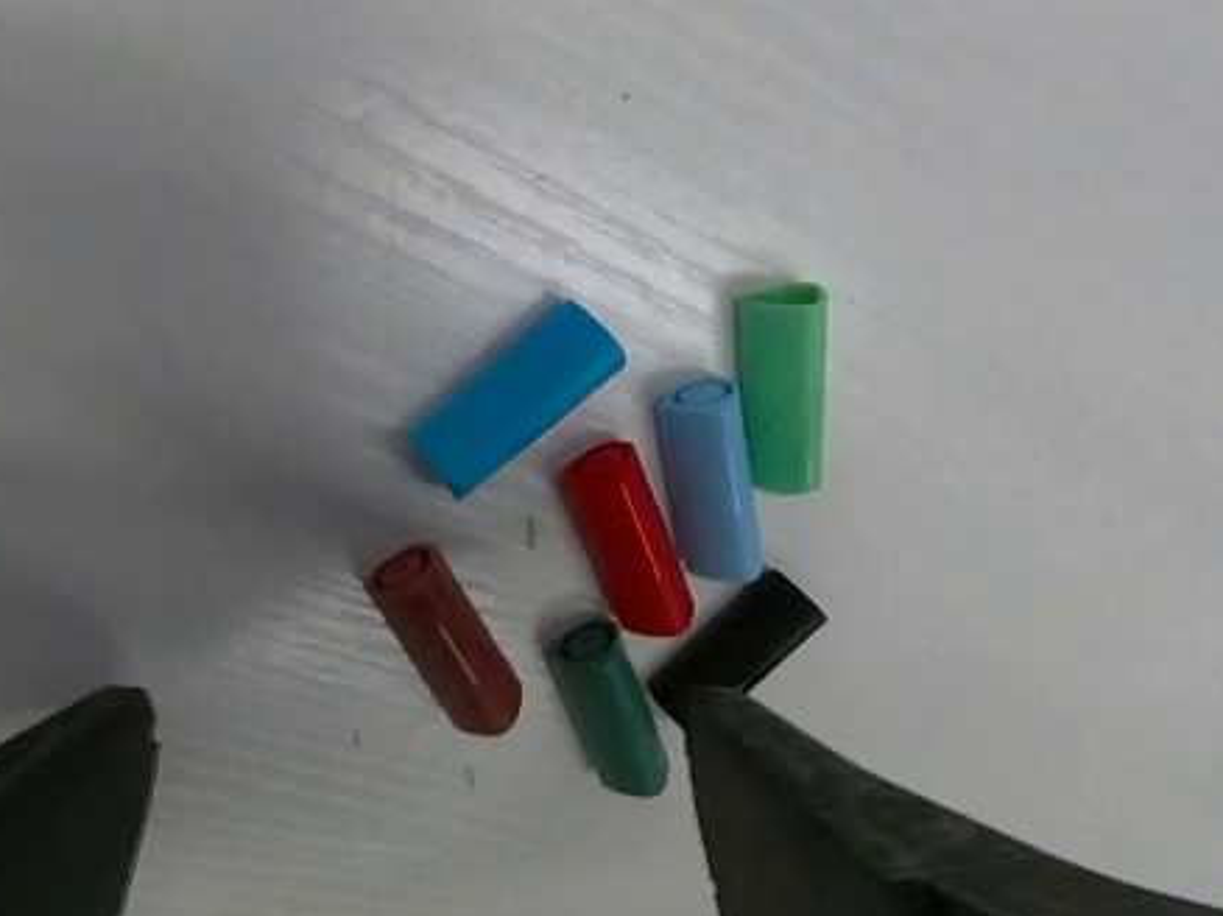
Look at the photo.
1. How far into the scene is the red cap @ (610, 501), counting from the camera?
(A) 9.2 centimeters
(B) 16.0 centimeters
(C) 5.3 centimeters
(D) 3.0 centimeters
(B)
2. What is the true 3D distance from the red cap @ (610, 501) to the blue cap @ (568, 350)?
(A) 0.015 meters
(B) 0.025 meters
(B)
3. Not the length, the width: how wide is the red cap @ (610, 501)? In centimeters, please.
1.2 centimeters.
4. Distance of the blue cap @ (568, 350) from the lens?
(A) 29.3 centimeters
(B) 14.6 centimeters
(B)
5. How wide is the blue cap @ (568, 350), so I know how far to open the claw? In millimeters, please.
12 millimeters.
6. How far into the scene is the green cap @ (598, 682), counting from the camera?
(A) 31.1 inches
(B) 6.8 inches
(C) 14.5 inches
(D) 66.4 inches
(B)
